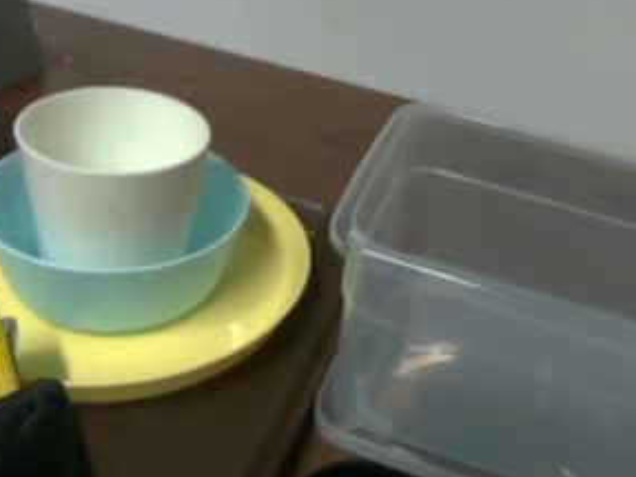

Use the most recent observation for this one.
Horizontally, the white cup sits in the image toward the left.
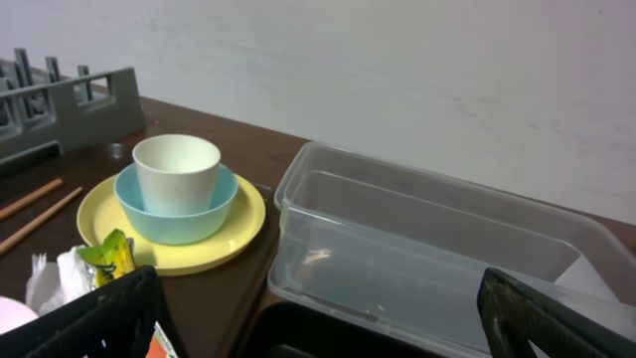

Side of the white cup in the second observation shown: left.
